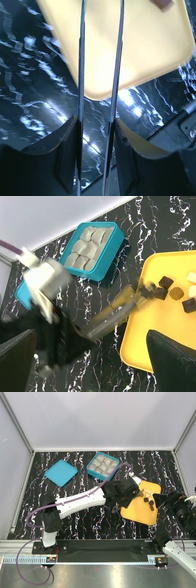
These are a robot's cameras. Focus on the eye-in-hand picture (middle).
Question: How far would the fingers have to move in a straight line to touch the chocolate at 190,304? Roughly is fine.
Answer: ~35 cm

Question: How far do the fingertips need to slide left or right to match up with the yellow tray at 170,332? Roughly is fine.
Answer: Right: 18 cm

Question: tcp to the yellow tray at 170,332 along the approach axis, how far
Roughly is fine.
Answer: ~16 cm

